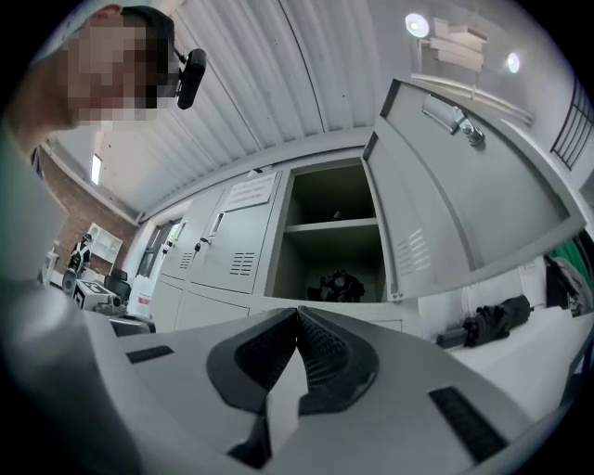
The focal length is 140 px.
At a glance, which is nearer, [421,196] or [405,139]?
[421,196]

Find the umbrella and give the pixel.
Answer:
(336, 284)

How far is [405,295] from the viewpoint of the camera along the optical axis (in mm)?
183

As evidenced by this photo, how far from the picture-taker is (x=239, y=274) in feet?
1.086

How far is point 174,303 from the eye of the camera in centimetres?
36.3

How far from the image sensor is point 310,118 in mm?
1149

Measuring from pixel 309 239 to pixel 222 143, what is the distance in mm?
1787

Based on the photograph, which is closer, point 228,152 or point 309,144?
point 309,144

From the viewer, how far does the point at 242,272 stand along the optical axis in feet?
1.084

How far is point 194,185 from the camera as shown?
6.132ft

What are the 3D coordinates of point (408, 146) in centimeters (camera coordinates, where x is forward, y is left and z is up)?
(19.2, -20.6, 16.9)

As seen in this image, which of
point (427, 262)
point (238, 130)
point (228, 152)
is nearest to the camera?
point (427, 262)

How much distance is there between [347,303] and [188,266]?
51.2cm

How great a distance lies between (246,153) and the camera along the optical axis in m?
1.548

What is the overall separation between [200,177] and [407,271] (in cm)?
265.1

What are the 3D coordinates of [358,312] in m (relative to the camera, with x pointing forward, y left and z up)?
(0.213, -0.104, -0.129)

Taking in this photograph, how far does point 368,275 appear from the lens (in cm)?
59.2

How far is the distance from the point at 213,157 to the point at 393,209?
216.7 cm
